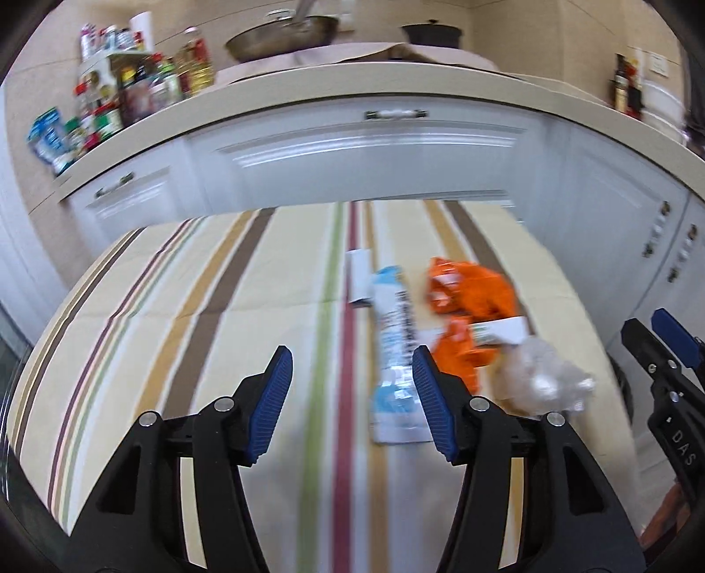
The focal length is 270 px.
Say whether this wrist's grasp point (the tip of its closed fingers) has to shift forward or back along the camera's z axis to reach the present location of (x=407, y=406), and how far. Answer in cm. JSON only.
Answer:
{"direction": "forward", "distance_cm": 2.3}

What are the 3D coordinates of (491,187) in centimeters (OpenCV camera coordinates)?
(33.4, -23.5, 57.1)

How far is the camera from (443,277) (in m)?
0.206

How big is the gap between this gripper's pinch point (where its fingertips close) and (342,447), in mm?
70

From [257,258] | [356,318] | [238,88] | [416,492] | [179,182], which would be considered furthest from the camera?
[179,182]

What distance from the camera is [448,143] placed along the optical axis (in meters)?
0.484

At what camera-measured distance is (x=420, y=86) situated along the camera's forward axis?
1.253 feet

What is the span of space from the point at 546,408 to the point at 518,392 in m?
0.024

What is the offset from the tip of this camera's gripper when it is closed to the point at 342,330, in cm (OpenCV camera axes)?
(-1.0, 0.3, 9.1)

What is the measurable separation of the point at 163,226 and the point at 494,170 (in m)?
0.725

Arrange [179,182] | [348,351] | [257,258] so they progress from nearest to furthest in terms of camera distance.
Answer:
[348,351] → [257,258] → [179,182]

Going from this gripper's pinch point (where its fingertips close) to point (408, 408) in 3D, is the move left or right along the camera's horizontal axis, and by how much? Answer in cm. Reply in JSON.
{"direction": "right", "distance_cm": 3.3}

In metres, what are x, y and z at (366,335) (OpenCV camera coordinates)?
(0.010, 0.040, 0.216)

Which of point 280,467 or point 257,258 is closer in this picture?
point 280,467

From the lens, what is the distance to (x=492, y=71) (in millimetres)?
389

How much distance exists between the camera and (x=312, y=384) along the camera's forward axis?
18.6cm

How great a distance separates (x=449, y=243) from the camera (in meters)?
0.302

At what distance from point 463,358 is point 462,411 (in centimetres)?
8.5

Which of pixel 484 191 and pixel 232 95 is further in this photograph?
pixel 484 191

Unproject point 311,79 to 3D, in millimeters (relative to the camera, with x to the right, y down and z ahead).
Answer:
(-71, -341, 353)

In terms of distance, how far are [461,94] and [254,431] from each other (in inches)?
22.60

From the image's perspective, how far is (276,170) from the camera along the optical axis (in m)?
0.473

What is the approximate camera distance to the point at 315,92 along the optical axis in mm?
372

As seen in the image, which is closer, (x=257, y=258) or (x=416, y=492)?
(x=416, y=492)

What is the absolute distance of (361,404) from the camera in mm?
172

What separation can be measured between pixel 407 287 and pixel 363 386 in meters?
0.109

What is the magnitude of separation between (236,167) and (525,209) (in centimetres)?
72.0
